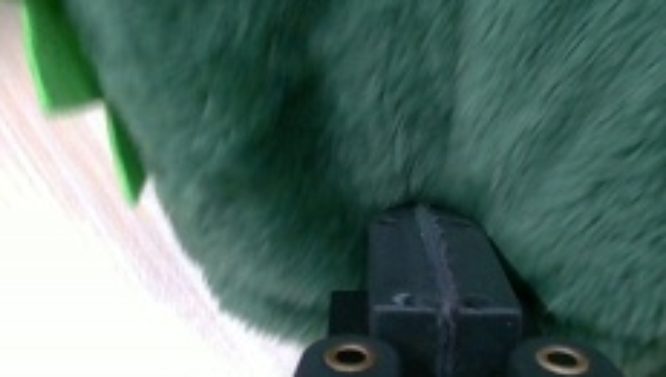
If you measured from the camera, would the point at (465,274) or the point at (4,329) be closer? The point at (465,274) is nearer.
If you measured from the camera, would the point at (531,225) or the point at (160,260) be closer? The point at (531,225) is nearer.
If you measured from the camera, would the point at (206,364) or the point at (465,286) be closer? The point at (465,286) is nearer.
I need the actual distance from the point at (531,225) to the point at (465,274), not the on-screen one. Somewhere around 0.012 m.
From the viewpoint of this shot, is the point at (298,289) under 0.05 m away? no
